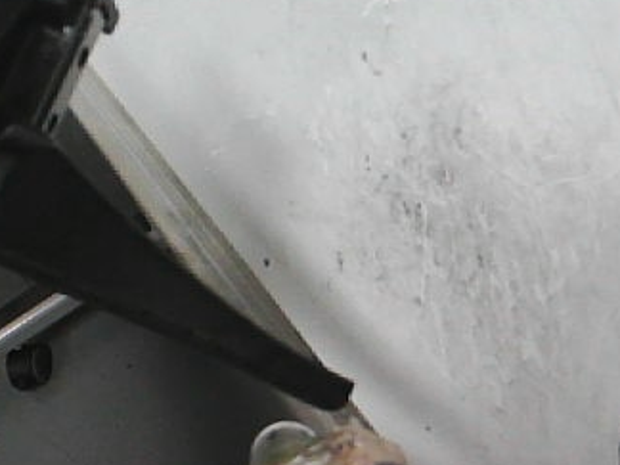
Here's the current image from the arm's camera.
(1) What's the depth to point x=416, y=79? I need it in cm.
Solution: Point x=416, y=79 sits about 23.7 cm away.
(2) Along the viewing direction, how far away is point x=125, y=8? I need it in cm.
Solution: The depth is 33.8 cm.
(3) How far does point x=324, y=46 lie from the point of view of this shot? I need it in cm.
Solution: It's about 26.1 cm away.
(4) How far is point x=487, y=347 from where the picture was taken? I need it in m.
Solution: Around 0.227 m.
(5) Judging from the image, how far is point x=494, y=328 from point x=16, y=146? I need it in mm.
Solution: I get 122 mm.
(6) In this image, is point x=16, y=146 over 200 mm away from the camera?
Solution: nope
